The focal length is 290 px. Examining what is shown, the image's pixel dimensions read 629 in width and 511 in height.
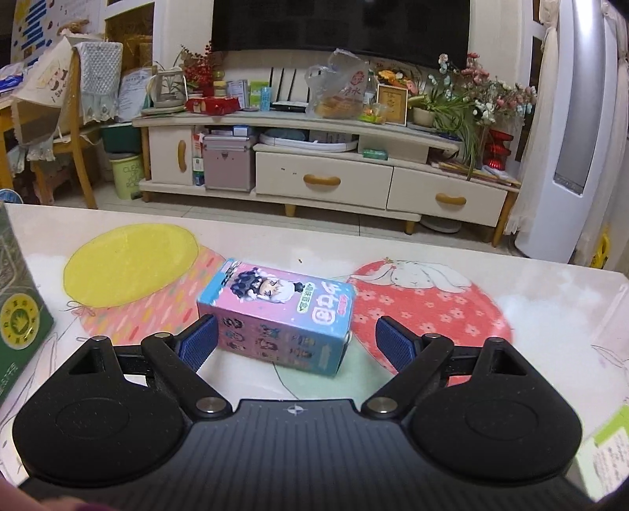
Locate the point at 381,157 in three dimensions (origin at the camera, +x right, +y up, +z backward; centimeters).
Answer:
(31.7, 35.2, -103.9)

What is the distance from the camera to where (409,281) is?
0.228 m

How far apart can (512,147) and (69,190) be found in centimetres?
257.5

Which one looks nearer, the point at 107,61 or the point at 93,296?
the point at 93,296

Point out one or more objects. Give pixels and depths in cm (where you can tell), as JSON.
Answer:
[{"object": "white tall appliance", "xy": [577, 130]}, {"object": "dark green box", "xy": [16, 306]}, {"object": "cream TV cabinet", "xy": [322, 172], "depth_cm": 107.9}]

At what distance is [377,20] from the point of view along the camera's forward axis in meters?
0.936

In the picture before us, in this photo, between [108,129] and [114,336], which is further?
[108,129]

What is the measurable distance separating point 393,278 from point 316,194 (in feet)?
3.056

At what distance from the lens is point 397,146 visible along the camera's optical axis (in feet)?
3.406

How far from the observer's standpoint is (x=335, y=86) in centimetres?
95.8

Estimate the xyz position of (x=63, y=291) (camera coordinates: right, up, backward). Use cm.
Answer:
(-20.4, -3.6, -19.0)

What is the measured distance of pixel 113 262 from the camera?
228 mm

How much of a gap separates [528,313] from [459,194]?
1.007 metres

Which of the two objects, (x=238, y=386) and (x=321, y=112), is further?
(x=321, y=112)

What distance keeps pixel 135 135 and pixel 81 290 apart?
1.265 m

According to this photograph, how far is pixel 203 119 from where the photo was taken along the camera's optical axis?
1.028 meters

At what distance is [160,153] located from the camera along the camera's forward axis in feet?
3.759

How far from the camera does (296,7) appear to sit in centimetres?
94.7
